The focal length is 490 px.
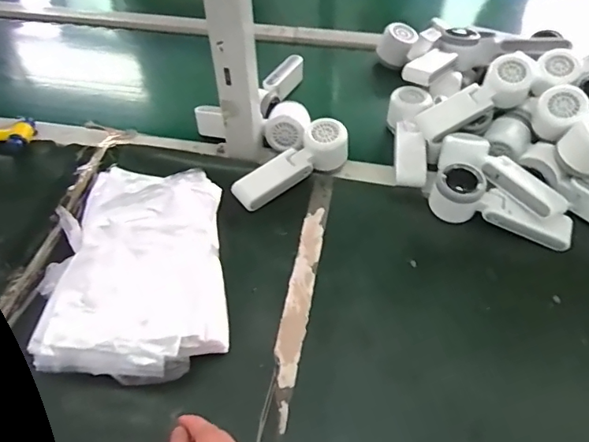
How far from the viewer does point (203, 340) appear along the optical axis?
0.48 meters

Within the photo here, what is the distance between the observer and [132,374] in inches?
18.24

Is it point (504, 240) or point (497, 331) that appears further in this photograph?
point (504, 240)

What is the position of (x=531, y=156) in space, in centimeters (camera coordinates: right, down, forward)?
(30.0, -8.1, 61.8)

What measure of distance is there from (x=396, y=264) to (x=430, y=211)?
9.5 cm

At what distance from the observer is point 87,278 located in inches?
19.76

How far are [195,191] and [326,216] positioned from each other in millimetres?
164

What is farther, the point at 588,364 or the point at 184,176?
the point at 184,176

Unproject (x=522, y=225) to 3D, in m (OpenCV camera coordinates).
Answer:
(0.270, 0.005, 0.579)

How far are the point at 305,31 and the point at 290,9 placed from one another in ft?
1.25

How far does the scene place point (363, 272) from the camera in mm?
571

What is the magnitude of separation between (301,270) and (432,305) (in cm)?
15.1

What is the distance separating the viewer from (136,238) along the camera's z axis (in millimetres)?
536

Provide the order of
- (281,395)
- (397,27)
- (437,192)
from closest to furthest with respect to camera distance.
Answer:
(281,395) < (437,192) < (397,27)

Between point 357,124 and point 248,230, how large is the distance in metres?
0.29

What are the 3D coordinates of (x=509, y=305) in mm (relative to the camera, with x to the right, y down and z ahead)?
(237, 93, 538)

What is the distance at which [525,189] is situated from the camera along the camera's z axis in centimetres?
57.4

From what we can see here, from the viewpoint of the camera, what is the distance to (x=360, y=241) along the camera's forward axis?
0.60m

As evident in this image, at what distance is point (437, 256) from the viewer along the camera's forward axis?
0.58m

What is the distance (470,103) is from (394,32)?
240 millimetres

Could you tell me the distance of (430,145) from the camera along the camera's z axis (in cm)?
65.8

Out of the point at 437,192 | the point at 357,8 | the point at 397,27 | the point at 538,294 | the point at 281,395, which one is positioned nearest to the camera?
the point at 281,395

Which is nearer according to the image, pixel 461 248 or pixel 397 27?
pixel 461 248
